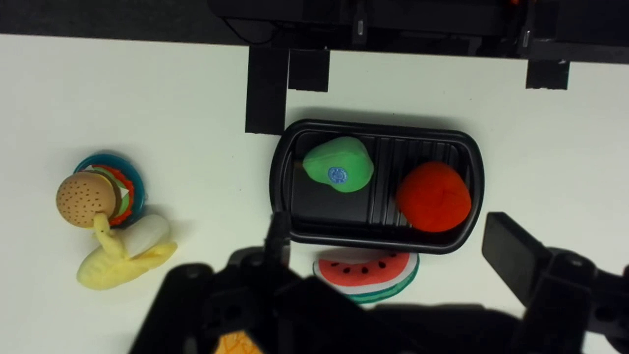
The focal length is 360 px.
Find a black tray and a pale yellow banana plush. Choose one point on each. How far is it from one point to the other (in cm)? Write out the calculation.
Black tray: at (355, 219), depth ≈ 46.8 cm
Pale yellow banana plush: at (136, 249), depth ≈ 43.7 cm
Gap in the image plane ≈ 27.0 cm
Depth gap = 46.8 - 43.7 = 3.1 cm
Straight-line distance = √(gap in the image plane² + depth gap²) = √(27.0² + 3.1²) = 27.2 cm
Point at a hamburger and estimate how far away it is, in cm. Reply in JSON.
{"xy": [95, 192], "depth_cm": 41.2}
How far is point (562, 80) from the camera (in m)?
0.44
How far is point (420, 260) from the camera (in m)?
0.48
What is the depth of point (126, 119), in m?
0.46
